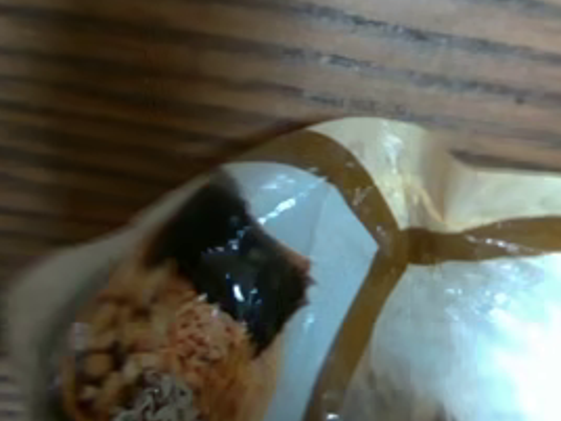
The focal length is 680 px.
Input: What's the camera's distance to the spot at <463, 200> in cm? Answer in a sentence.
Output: The estimated depth of the spot at <463, 200> from the camera is 10cm.
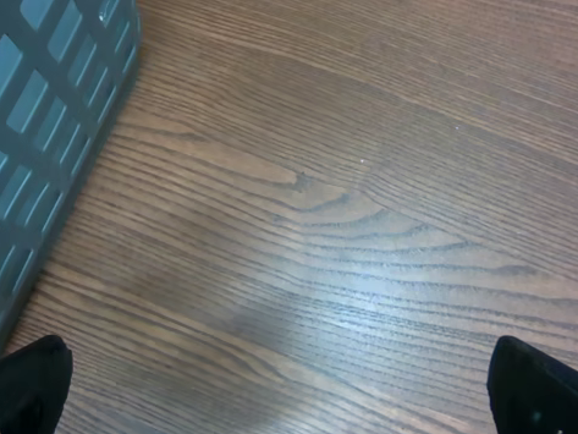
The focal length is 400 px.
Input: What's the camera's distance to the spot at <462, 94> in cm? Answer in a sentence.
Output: The estimated depth of the spot at <462, 94> from the camera is 32cm.
